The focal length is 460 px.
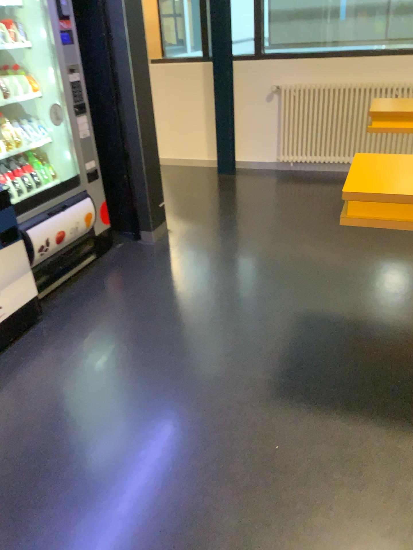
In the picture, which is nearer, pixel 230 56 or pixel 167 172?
pixel 230 56

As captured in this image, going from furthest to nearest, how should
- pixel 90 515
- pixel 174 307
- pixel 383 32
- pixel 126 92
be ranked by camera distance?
pixel 383 32 > pixel 126 92 > pixel 174 307 > pixel 90 515

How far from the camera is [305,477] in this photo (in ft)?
5.20

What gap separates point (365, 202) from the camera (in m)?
1.53

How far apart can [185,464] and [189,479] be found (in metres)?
0.07

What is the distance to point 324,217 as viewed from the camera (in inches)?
143

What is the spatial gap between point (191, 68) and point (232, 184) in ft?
4.43

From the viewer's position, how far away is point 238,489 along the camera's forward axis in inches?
61.4

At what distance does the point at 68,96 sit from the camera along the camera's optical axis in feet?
9.09

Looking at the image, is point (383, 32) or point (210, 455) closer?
point (210, 455)

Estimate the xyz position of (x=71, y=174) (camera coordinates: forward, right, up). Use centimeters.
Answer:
(295, -87, 61)

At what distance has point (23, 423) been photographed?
6.16ft

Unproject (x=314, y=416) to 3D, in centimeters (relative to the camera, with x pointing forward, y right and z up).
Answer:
(182, 43, -59)

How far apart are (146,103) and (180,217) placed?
0.97 meters

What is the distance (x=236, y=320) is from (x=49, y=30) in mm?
1955

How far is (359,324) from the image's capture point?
2.34 meters

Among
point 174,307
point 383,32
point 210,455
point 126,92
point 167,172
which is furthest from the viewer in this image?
point 167,172

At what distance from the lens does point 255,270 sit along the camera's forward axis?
2916mm

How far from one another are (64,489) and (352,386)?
1.20 metres

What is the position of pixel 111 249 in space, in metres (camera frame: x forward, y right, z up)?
(3.35, -0.68, 0.14)

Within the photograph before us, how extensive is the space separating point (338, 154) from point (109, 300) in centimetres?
296

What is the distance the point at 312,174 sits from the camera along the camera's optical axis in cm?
462

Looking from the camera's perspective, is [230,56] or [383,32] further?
[230,56]
